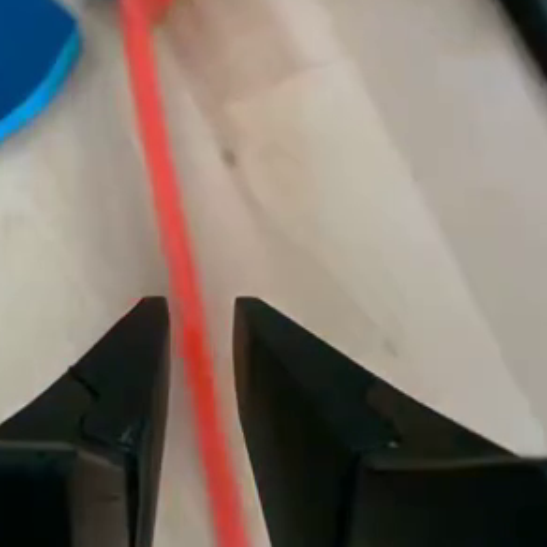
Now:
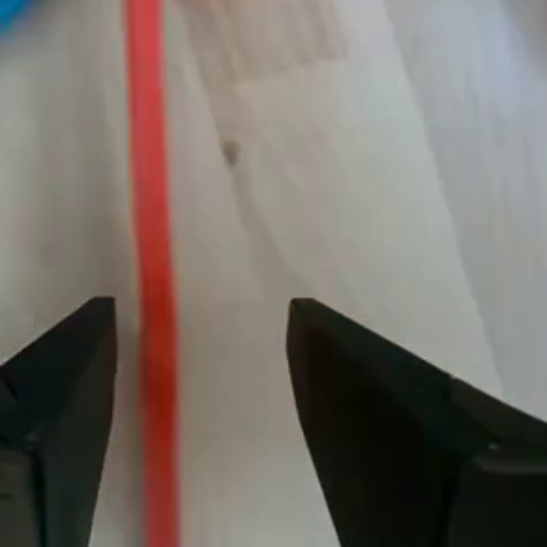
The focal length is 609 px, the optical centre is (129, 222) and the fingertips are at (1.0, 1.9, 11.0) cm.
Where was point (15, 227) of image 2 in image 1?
[81, 240]
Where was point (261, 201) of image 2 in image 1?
[260, 193]
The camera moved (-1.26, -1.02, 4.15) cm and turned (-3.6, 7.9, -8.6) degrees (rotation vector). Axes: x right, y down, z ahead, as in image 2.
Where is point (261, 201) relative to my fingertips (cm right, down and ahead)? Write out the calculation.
Same point in image 1: (260, 193)
Lens distortion: small
With the camera's turn undone = (260, 193) rotated by (3.6, -7.9, 8.6) degrees = (180, 169)
Parallax in x = 180 − 261 = -81 px
Pixels from centre = 180 − 129 = 51 px
Depth = (focal length × move right − pixels from centre × move ahead) ÷ parallax = (609 × (-1.26) − 51 × 4.15) ÷ (-81) = (-767.34 − 211.65) ÷ (-81) = -978.99 ÷ (-81) = 12.1 cm
Right of the camera = (x − centre x) × depth ÷ focal length = (261 − 129) × 12.1 ÷ 609 = 2.6 cm
Down from the camera = (y − centre y) × depth ÷ focal length = (201 − 222) × 12.1 ÷ 609 = -0.4 cm
From the fingertips = (right, down, depth) − fingertips = (2.6, -0.4, 12.1) − (1.0, 1.9, 11.0) = (1.6, -2.3, 1.1) cm
Between the fingers? no
